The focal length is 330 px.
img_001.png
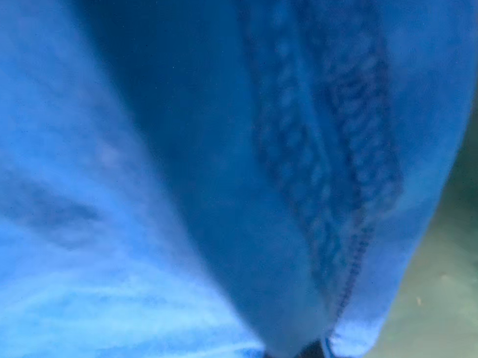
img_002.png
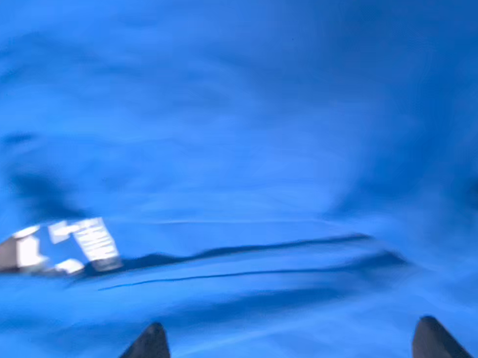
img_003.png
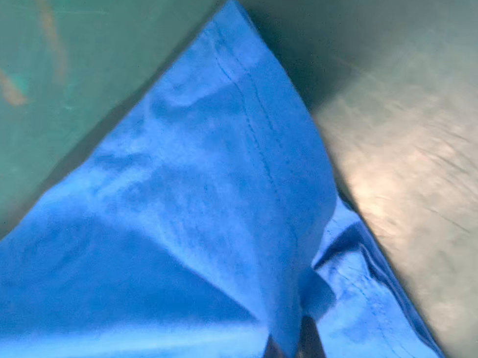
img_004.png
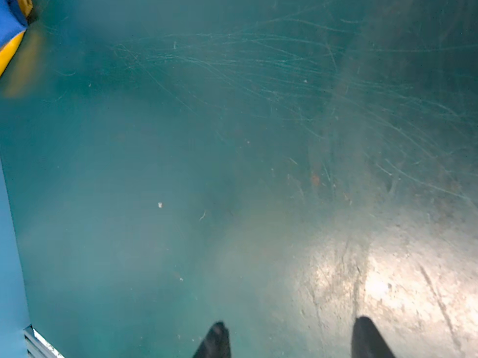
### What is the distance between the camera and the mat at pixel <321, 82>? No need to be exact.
The mat at pixel <321, 82> sits about 7 in away.

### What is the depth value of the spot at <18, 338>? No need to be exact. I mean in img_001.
5 in or so.

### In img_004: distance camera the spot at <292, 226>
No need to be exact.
Depth: 8 in.

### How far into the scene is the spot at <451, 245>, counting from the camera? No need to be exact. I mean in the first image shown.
That's 3 in.

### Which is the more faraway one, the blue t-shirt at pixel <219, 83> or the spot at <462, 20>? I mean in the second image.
It's the blue t-shirt at pixel <219, 83>.

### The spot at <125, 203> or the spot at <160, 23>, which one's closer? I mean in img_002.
Looks like the spot at <160, 23>.

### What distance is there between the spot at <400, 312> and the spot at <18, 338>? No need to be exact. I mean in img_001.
Somewhere around 5 in.

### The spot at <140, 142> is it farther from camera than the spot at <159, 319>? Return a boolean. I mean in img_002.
false

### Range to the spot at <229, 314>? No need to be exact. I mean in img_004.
Approximately 10 in.

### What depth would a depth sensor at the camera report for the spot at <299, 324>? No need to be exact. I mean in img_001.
3 in.

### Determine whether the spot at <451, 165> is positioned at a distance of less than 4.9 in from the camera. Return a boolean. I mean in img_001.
true

